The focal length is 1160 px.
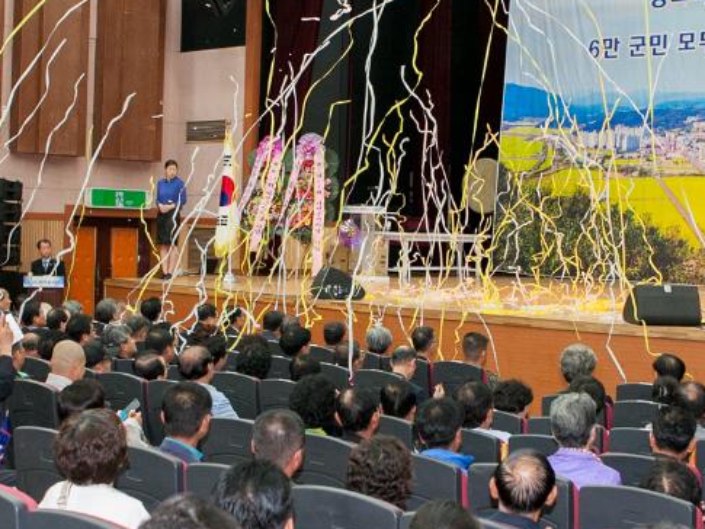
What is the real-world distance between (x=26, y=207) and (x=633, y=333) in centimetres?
829

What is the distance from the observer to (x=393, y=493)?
3.10 m

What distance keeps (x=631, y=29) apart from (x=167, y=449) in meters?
9.38

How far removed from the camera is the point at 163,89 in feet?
50.1

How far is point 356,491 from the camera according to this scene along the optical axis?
313cm

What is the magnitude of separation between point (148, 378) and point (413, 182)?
8.90 metres

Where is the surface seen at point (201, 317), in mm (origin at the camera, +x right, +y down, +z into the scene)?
(-970, 339, 7548)

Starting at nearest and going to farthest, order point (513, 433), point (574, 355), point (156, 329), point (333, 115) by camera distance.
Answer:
point (513, 433) → point (574, 355) → point (156, 329) → point (333, 115)

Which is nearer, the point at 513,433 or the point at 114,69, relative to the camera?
the point at 513,433

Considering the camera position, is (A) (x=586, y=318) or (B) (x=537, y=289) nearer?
(A) (x=586, y=318)

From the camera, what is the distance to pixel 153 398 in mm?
5239

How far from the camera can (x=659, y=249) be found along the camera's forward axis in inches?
475

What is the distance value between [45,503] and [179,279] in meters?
10.0

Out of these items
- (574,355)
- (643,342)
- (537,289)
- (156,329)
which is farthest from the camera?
(537,289)

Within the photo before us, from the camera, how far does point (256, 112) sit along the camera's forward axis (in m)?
14.5

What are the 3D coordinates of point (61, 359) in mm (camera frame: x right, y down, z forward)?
(-1303, 426, 5297)

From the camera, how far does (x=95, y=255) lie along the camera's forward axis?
1441cm

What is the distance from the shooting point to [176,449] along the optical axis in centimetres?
403

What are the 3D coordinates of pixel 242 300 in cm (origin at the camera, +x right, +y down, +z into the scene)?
(-106, 34, 1129)

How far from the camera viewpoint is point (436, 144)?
13648 millimetres

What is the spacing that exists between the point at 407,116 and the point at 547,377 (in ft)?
18.7

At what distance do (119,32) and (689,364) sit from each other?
9251mm

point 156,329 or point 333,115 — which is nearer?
point 156,329
